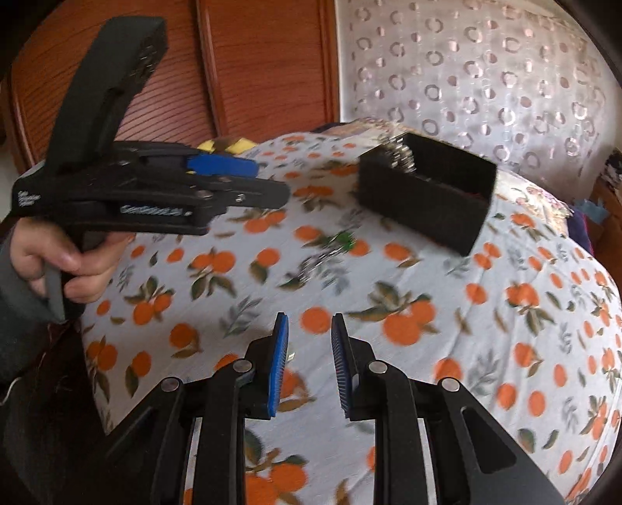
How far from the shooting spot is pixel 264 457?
0.324ft

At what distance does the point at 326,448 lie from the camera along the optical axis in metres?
0.101

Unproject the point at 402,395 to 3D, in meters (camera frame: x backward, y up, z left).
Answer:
(-0.061, -0.041, -0.028)

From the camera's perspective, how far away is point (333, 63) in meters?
0.993

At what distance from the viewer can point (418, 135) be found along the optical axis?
0.823 ft

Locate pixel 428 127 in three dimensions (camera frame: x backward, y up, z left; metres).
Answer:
(-1.625, 1.148, -1.021)

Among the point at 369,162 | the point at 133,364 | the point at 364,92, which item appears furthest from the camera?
the point at 364,92

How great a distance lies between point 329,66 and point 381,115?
3.414 feet

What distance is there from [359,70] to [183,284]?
2335 mm

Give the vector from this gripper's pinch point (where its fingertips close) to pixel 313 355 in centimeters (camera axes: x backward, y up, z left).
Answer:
(-1.2, -2.2, -0.2)

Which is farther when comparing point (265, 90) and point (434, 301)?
point (265, 90)

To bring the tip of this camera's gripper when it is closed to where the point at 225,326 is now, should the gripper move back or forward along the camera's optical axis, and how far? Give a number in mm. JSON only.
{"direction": "forward", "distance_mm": 30}

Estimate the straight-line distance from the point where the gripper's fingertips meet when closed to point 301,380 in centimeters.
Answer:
3.5

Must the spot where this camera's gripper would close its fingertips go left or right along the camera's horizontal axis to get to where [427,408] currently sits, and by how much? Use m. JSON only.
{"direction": "right", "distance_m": 0.039}

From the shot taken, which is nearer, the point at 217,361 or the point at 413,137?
the point at 217,361

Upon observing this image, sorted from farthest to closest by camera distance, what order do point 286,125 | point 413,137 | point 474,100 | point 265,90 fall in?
1. point 474,100
2. point 286,125
3. point 265,90
4. point 413,137

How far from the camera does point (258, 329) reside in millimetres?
157

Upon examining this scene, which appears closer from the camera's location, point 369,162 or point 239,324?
point 239,324

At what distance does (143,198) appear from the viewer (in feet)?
0.254

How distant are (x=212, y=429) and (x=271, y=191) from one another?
12.8 cm

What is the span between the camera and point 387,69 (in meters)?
1.471

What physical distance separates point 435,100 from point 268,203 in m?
2.089

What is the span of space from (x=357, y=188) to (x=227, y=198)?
188mm

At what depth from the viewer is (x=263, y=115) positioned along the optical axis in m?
0.896

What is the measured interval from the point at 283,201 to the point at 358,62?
2298 mm

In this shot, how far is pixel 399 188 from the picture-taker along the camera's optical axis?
0.195 meters

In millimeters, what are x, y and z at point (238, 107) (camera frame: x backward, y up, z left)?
(-778, 617, 283)
